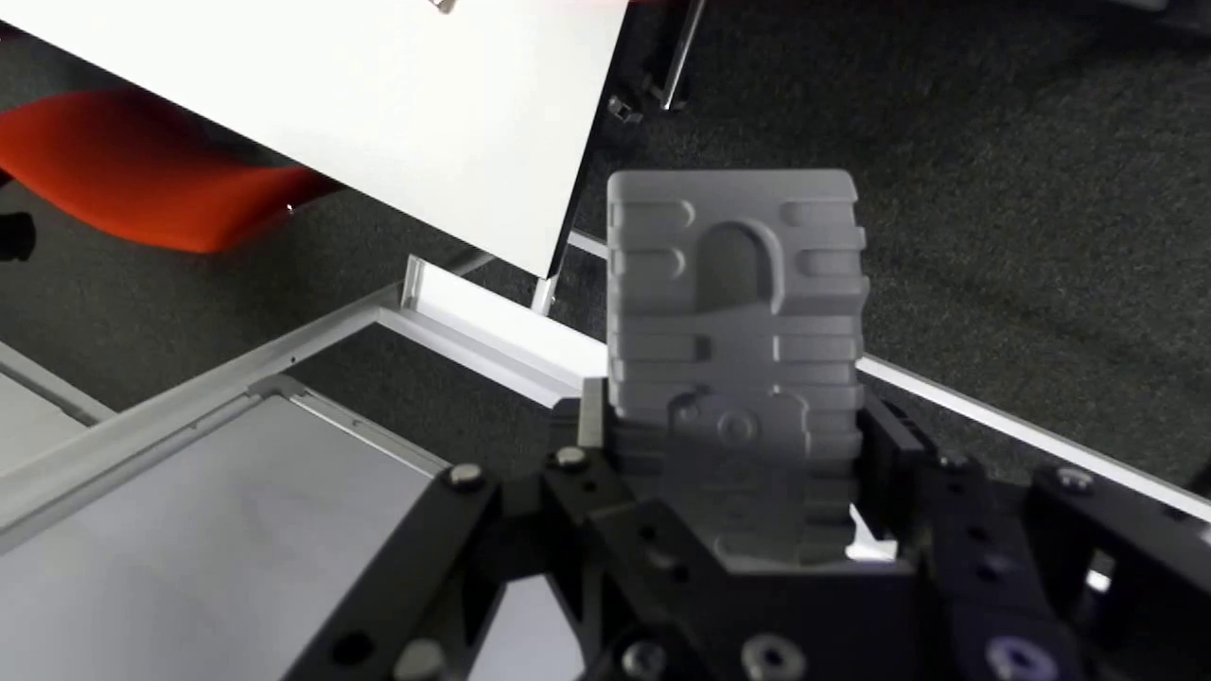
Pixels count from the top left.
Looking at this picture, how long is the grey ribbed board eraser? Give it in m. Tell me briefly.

Maybe 0.084 m.

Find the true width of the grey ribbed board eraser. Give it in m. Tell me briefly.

roughly 0.053 m

